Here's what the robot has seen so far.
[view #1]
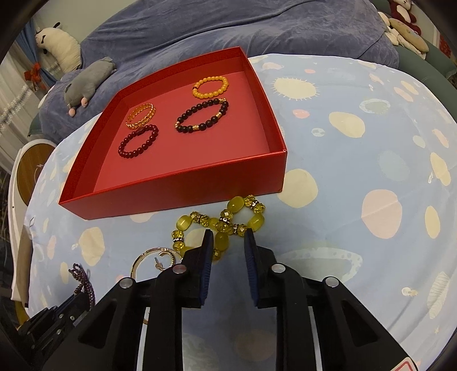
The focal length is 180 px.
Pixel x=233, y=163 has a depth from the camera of 4.0 inches.
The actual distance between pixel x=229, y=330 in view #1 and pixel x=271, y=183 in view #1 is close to 4.4 inches.
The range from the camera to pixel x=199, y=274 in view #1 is 3.0 inches.
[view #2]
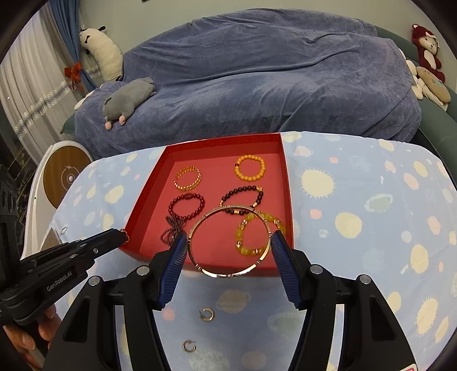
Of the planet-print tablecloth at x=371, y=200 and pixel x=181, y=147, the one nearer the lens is the planet-print tablecloth at x=371, y=200.
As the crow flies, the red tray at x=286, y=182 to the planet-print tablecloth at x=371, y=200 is 6.5 inches.
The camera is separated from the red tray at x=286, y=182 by 9.3 inches.
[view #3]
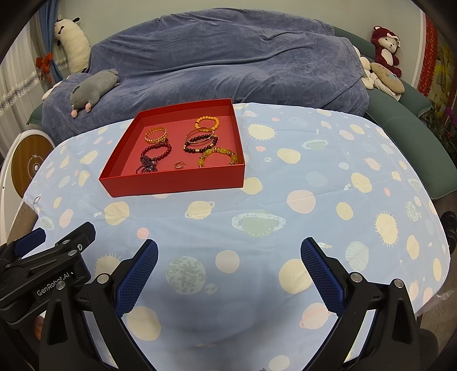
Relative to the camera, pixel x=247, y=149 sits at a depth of 13.3 inches.
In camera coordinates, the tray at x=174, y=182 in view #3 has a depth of 10.1 inches.
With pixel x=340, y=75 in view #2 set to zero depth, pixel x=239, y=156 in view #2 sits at -12.1 inches.
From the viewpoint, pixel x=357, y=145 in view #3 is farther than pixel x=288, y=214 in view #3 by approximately 4.1 inches.
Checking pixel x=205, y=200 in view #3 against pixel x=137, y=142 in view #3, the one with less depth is pixel x=205, y=200 in view #3.
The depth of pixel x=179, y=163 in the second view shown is 15.2 inches.
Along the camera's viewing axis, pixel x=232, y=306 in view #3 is 6.8 inches out.
